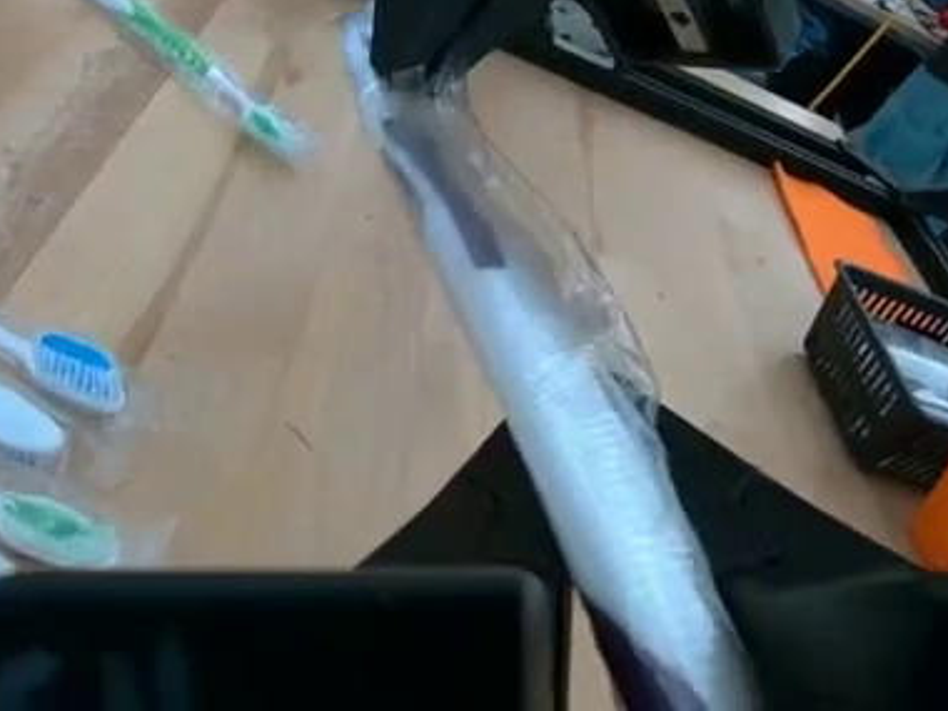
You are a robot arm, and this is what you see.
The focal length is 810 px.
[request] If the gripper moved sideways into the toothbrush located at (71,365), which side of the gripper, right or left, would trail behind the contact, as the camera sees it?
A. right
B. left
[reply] A
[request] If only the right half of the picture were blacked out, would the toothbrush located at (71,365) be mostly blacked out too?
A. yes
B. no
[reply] B
